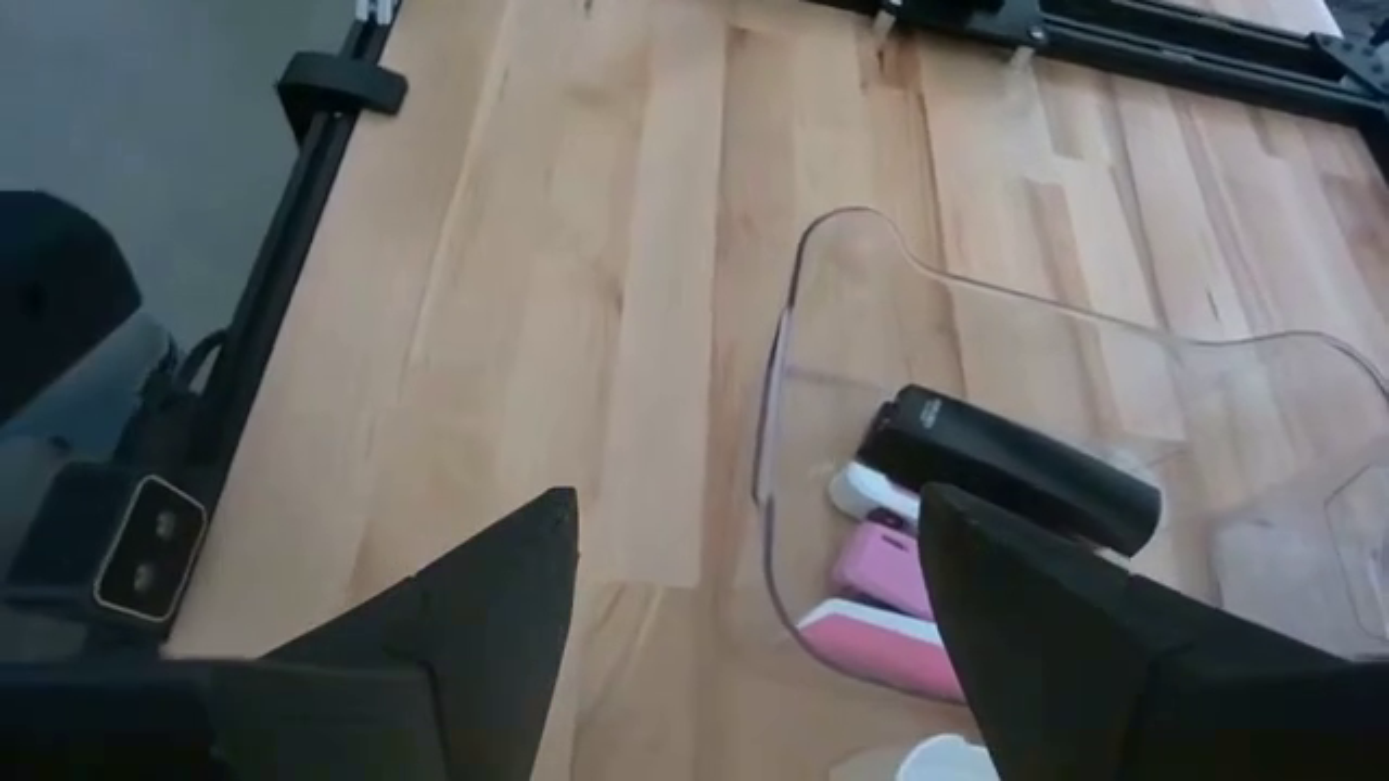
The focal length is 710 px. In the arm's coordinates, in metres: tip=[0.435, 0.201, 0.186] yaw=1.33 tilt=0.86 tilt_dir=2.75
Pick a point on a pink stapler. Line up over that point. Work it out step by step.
Pink stapler: pixel (890, 584)
Where the gripper would land: (631, 666)
Offset right in the image ≈ 0.101 m
Offset up in the image ≈ 0.030 m
Image right, in the arm's axes = (cos(yaw), sin(yaw)) = (cos(1.33), sin(1.33)) = (0.238, 0.971)
Image up, in the arm's axes = (-sin(yaw), cos(yaw)) = (-0.971, 0.238)
Move = offset right · image right + offset up · image up = 0.101 · (0.238, 0.971) + 0.030 · (-0.971, 0.238) = (-0.005, 0.105) m
Target = tip + move = (0.435, 0.201) + (-0.005, 0.105) = (0.430, 0.306) m
Length of the move = √((-0.005)² + 0.105²) = 0.105 m
Lined up before the move (within 0.02 m)? 0.105 ≥ 0.02, so no
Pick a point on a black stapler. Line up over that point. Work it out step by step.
Black stapler: pixel (1021, 471)
Where the gripper would land: (631, 666)
Offset right in the image ≈ 0.157 m
Offset up in the image ≈ 0.076 m
Image right, in the arm's axes = (cos(yaw), sin(yaw)) = (cos(1.33), sin(1.33)) = (0.238, 0.971)
Image up, in the arm's axes = (-sin(yaw), cos(yaw)) = (-0.971, 0.238)
Move = offset right · image right + offset up · image up = 0.157 · (0.238, 0.971) + 0.076 · (-0.971, 0.238) = (-0.036, 0.171) m
Target = tip + move = (0.435, 0.201) + (-0.036, 0.171) = (0.399, 0.372) m
Length of the move = √((-0.036)² + 0.171²) = 0.175 m
Lined up before the move (within 0.02 m)? 0.175 ≥ 0.02, so no
